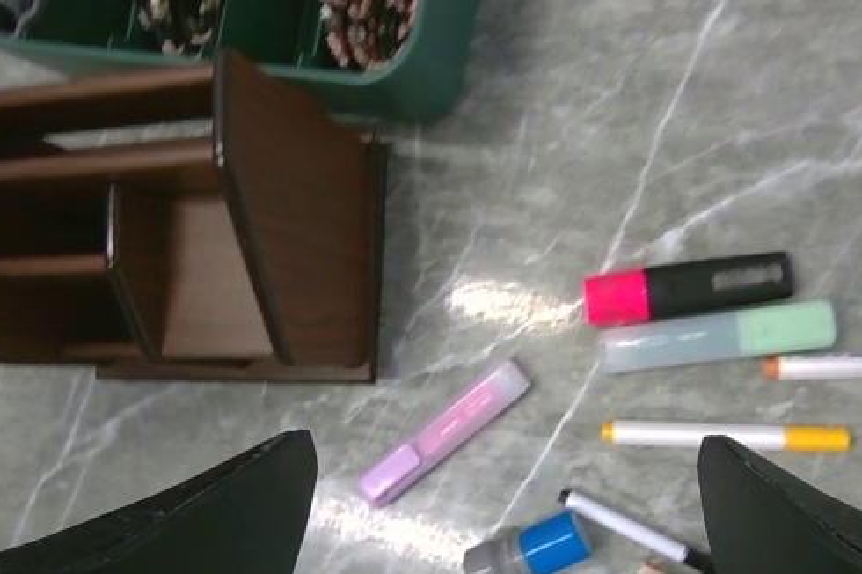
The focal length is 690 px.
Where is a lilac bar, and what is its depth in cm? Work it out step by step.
Pixel: (445, 432)
Edge pixels: (365, 497), (521, 371)
Apparent size = √((521 - 365)² + (497 - 371)²) = 201 px
Real size ≈ 11.5 cm
Depth = focal length · real size / apparent size = 690 · 11.5 / 201 = 39.5 cm
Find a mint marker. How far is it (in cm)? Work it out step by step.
Pixel: (720, 337)
Edge pixels: (600, 351), (836, 322)
Apparent size = √((836 - 600)² + (351 - 322)²) = 238 px
Real size ≈ 11.7 cm
Depth = focal length · real size / apparent size = 690 · 11.7 / 238 = 33.9 cm
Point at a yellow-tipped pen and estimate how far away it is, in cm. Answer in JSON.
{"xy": [672, 435], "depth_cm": 36.1}
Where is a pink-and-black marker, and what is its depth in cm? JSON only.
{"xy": [688, 287], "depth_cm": 35.3}
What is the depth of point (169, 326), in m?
0.34
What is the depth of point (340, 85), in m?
0.33
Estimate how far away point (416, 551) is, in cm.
40.4
